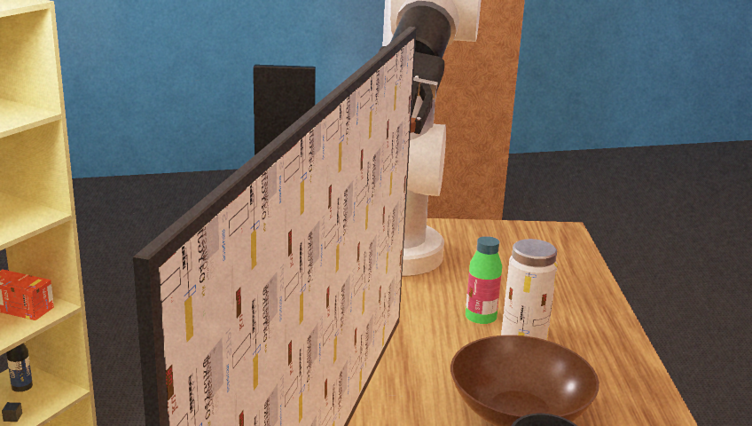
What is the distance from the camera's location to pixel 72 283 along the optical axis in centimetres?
211.9

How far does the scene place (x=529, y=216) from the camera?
12.963 feet

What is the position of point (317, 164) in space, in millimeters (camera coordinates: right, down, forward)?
(-41, -34, 642)

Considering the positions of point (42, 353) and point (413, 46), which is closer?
point (413, 46)

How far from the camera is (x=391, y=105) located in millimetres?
837

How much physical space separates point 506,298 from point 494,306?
8.4cm

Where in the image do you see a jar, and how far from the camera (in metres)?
(529,288), 1.128 metres

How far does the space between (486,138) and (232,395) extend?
125.81 inches

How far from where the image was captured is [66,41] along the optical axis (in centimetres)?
390.7

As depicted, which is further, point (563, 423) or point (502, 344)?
point (502, 344)

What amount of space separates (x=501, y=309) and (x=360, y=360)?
46.7 cm

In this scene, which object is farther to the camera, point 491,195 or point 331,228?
point 491,195

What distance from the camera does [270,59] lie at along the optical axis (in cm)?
417.3

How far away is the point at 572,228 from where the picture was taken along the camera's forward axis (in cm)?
155.6

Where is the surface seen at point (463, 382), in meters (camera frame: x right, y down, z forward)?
(0.103, 0.200, 1.069)

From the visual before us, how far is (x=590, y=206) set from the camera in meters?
4.09

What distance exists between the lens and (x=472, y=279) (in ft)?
4.04

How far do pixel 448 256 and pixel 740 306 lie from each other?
2.22m
